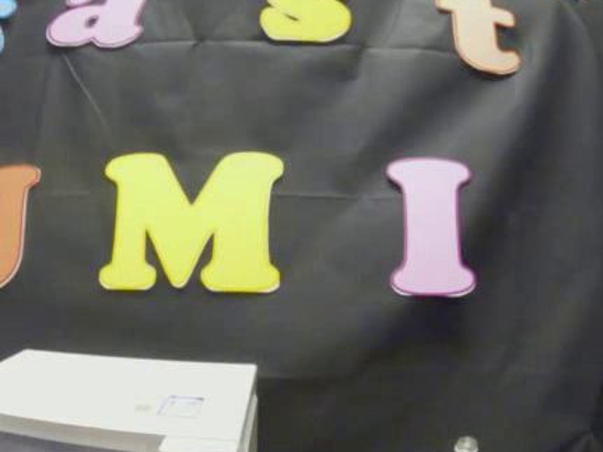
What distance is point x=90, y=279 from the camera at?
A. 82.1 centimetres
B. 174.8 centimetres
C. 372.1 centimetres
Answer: A
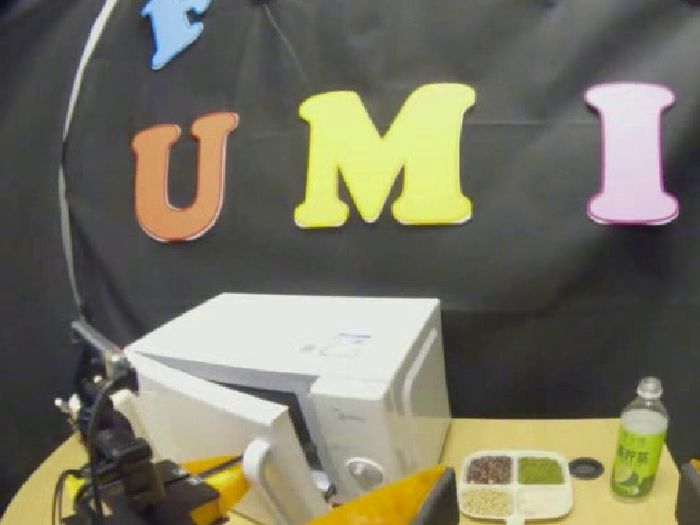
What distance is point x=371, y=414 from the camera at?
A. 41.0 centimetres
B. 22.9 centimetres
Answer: A
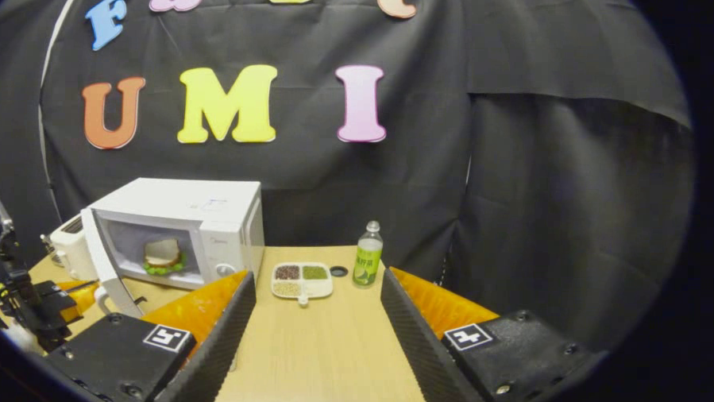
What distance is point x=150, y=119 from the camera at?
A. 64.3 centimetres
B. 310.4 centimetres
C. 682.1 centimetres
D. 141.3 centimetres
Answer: A
